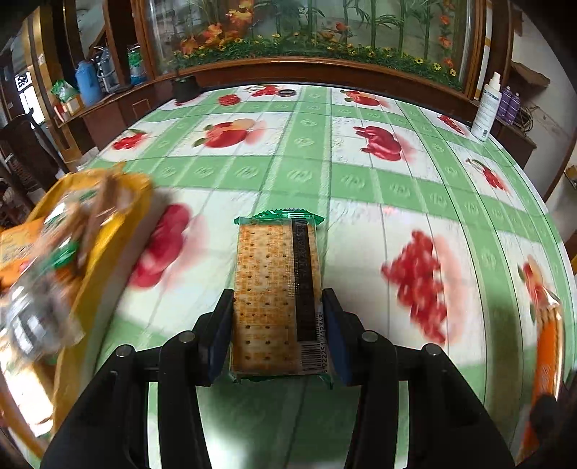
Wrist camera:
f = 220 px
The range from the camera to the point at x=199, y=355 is 2.7 inches.
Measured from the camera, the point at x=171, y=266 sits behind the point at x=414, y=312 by 1.3 inches.
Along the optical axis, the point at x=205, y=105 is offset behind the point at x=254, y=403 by 10.3 inches.
